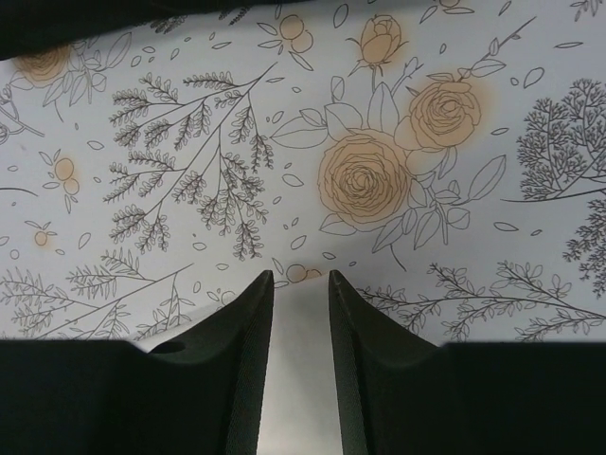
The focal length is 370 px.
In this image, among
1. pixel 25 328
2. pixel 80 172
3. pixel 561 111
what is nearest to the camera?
pixel 561 111

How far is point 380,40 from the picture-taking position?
15.0 cm

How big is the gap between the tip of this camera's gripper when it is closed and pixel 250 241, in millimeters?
37

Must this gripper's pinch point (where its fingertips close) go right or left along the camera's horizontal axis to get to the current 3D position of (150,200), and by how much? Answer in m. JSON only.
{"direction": "left", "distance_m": 0.075}

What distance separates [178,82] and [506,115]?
143mm

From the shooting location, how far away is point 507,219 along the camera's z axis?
0.146 metres

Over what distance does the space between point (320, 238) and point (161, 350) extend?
10.1 centimetres

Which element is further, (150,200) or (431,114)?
(150,200)

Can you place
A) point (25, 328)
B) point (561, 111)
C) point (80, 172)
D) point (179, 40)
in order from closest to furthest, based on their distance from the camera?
point (561, 111) < point (179, 40) < point (80, 172) < point (25, 328)

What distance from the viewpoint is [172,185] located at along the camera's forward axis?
180mm

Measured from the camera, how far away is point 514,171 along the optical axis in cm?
14.3

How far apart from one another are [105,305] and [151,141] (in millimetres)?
91

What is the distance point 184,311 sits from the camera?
186 millimetres

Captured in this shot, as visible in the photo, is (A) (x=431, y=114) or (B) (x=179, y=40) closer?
(A) (x=431, y=114)

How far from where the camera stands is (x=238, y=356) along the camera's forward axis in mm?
73

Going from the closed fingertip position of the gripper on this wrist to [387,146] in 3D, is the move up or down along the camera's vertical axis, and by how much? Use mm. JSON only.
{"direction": "up", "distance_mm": 54}

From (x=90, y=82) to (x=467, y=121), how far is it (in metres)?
0.179

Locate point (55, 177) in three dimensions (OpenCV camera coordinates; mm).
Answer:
(-133, -29, 197)

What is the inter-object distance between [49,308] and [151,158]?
10.8 centimetres

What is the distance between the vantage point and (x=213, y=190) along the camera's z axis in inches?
6.90

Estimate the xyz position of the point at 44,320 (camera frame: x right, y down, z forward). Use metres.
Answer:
(-0.148, 0.051, 0.210)

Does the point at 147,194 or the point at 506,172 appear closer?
the point at 506,172

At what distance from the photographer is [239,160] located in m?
0.171

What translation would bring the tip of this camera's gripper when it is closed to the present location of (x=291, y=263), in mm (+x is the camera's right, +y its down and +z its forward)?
(-4, -4, 20)

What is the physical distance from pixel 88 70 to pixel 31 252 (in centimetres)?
10.5

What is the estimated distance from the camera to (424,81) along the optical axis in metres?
0.148

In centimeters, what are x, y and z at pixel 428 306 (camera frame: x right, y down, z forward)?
(5.3, 3.2, 15.7)
